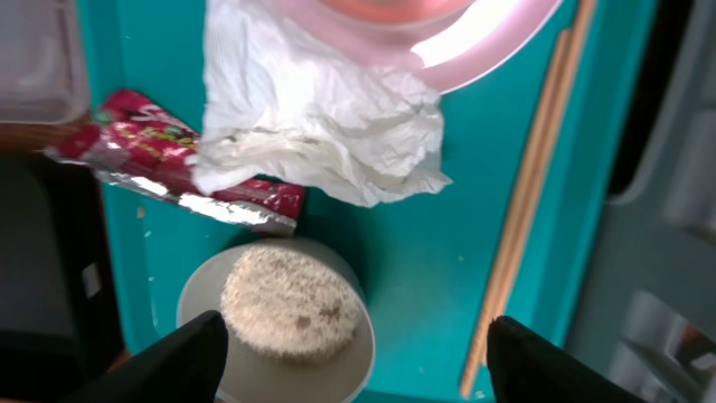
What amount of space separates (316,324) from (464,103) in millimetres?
168

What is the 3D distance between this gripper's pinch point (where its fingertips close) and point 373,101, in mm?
118

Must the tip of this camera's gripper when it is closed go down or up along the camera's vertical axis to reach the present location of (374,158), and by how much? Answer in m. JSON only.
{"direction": "up", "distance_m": 0.056}

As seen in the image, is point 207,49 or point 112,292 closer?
point 207,49

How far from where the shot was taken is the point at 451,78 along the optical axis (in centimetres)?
18.6

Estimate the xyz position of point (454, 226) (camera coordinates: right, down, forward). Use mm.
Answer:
(60, 15, 228)

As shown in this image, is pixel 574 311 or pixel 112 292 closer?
pixel 574 311

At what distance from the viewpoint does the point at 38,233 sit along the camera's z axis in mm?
266

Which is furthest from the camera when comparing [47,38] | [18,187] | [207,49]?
[18,187]

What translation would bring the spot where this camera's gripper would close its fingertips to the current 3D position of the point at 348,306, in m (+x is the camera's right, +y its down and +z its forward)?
(-0.006, 0.036, 0.149)

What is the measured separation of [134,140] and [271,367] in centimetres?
17.4

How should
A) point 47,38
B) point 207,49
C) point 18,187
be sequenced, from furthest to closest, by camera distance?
point 18,187, point 47,38, point 207,49

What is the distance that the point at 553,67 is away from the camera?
19.4 cm

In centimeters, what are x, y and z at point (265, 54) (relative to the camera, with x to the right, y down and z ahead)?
(-4.5, -7.1, 17.3)

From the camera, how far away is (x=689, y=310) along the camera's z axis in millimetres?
149

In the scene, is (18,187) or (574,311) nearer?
(574,311)

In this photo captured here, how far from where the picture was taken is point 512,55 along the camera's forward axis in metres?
0.196

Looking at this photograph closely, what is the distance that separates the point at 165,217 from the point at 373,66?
173mm

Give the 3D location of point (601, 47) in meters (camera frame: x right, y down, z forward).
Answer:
(0.126, -0.081, 0.188)

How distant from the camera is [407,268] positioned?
24.0cm

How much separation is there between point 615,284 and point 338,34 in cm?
20.1

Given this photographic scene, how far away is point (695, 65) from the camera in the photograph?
0.157m

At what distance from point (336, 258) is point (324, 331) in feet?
0.193

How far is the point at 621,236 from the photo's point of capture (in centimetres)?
19.2

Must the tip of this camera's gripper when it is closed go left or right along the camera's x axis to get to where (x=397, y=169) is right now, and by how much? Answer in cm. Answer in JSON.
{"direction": "right", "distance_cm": 2.1}

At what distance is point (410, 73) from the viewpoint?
0.587 feet

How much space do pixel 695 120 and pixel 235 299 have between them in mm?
265
